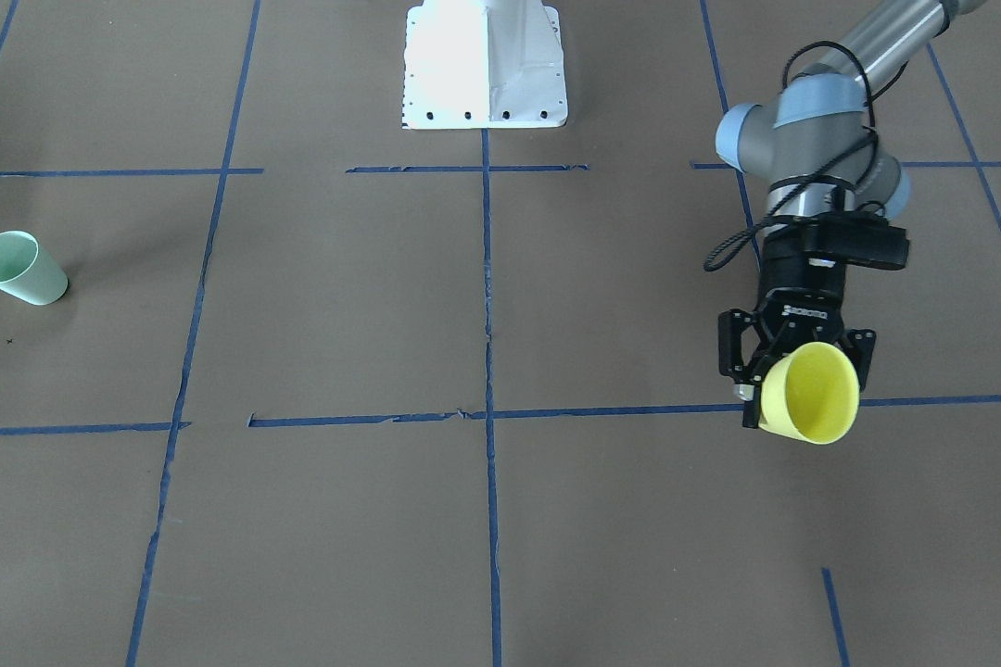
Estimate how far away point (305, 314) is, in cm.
88.3
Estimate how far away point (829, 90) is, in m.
0.578
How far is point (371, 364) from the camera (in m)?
0.852
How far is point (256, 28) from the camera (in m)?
1.089
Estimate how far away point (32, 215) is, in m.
0.925
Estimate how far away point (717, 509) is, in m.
0.797
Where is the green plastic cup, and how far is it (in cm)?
(16, 261), 84.3 cm
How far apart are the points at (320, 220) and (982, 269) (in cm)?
99.4
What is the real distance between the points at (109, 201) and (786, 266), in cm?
93.6
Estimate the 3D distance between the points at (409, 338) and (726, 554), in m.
0.492
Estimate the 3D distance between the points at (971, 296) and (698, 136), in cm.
47.4
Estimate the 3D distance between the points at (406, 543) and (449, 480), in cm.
8.9
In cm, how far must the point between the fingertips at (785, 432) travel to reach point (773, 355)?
7.2
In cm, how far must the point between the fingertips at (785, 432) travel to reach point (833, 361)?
7.7
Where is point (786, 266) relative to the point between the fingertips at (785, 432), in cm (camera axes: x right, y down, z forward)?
-0.4, -14.9, -1.1
